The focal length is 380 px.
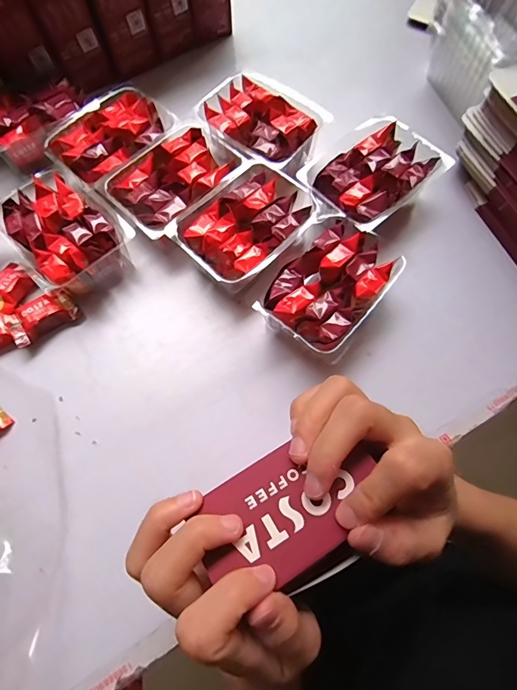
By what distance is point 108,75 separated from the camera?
1.473 ft

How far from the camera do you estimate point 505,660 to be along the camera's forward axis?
295 millimetres

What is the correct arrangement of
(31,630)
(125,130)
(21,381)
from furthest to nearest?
(125,130) > (21,381) > (31,630)

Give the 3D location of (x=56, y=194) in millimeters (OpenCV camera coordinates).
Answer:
(-183, -135, 347)

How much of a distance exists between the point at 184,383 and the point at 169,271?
0.118 metres

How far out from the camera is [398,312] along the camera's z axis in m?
0.343

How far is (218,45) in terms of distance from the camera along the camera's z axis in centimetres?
49.5

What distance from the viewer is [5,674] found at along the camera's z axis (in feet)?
0.842

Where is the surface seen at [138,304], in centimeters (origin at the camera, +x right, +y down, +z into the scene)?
(-11.4, -3.8, 36.3)

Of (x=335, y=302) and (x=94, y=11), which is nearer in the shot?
(x=335, y=302)

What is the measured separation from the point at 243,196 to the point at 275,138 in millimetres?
72

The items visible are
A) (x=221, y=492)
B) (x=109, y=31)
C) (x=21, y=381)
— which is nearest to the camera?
(x=221, y=492)

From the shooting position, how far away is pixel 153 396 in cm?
32.9

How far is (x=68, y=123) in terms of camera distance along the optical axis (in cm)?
38.1

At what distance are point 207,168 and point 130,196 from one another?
0.076m

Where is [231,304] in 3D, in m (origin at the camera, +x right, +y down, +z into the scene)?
(-0.025, -0.037, 0.357)

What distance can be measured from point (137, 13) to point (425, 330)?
445 millimetres

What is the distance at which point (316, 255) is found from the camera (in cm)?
32.1

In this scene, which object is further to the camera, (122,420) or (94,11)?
(94,11)

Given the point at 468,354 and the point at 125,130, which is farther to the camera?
the point at 125,130

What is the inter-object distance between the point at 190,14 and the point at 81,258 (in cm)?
33.5

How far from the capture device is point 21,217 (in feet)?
1.127

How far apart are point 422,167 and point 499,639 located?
40.1 centimetres
